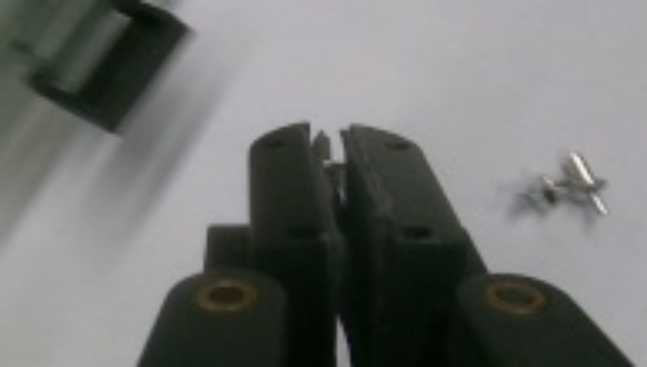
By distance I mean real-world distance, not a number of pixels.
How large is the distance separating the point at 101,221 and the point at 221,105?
0.041 m

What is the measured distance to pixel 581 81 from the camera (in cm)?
20.0

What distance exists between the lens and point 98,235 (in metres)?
0.170

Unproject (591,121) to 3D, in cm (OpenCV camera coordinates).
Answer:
(7.1, -1.6, 19.9)

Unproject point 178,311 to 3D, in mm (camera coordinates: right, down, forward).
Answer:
(-16, 14, 76)

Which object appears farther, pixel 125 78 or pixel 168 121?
pixel 168 121

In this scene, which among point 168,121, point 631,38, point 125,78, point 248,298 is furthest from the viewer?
point 631,38

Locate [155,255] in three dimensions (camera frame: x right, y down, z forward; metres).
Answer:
(-0.041, 0.017, 0.171)

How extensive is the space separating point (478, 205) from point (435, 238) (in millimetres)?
105

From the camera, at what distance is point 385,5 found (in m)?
0.194

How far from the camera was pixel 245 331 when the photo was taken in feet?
0.240

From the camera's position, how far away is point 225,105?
0.182 m

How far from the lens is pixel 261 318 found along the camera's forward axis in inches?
2.98

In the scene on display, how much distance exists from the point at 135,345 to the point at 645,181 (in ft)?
0.458

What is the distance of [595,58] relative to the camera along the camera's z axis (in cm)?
20.3

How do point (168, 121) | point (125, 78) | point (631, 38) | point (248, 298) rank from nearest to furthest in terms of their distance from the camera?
point (248, 298) → point (125, 78) → point (168, 121) → point (631, 38)

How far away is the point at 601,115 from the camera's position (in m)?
0.200

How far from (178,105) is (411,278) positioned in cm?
10.9

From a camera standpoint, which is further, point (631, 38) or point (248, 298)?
point (631, 38)

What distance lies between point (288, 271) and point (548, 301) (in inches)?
1.18

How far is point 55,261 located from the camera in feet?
0.548
